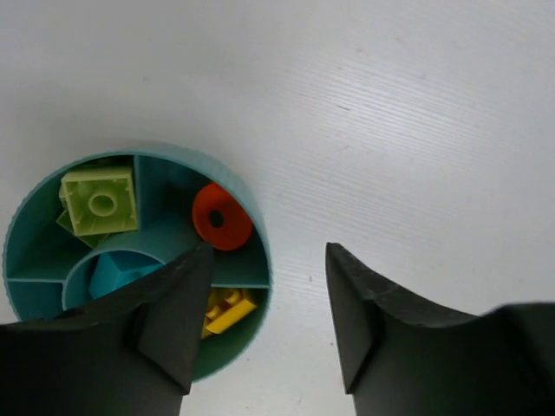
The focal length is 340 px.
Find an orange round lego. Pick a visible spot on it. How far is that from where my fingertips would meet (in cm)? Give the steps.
Where the fingertips would meet: pixel (266, 249), depth ≈ 14.9 cm
Orange round lego: pixel (222, 223), depth ≈ 24.1 cm
Ahead = object depth - fingertip depth = 24.1 - 14.9 = 9.2 cm
Right of the fingertips ≈ -3.5 cm
Down from the fingertips ≈ -0.9 cm
Total distance = √(ahead² + right² + down²) = √(9.2² + (-3.5)² + (-0.9)²) = 9.9 cm
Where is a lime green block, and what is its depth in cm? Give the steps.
Location: (99, 194)
Edges: (96, 168), (102, 233)
Apparent size = √((102 - 96)² + (233 - 168)²) = 65 px
Actual size ≈ 3.5 cm
Distance = focal length × actual size / apparent size = 340 × 3.5 / 65 = 18.3 cm
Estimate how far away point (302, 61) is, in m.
0.258
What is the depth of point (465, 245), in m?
0.310
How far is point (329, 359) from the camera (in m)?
0.330
